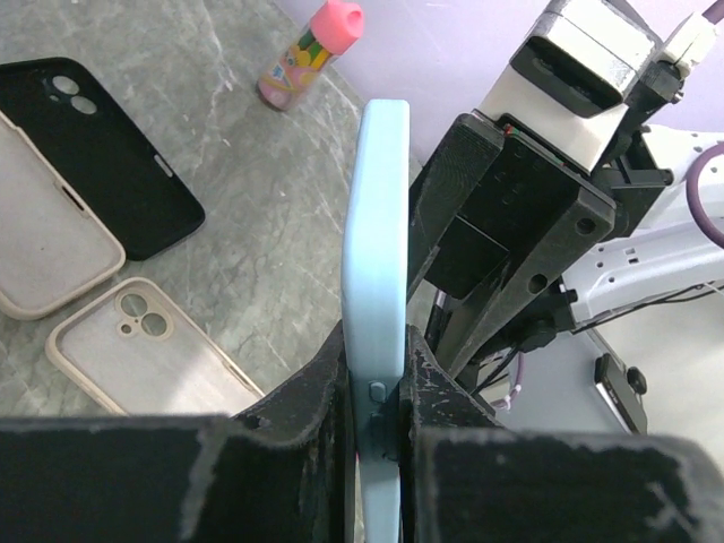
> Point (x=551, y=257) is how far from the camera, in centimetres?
~20.8cm.
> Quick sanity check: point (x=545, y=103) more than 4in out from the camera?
Yes.
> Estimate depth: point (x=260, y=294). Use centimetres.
~40.8cm.
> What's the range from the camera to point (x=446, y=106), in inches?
~27.1in.
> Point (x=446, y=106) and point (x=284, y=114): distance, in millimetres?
~263mm.
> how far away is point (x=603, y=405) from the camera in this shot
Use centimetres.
~78.7cm.
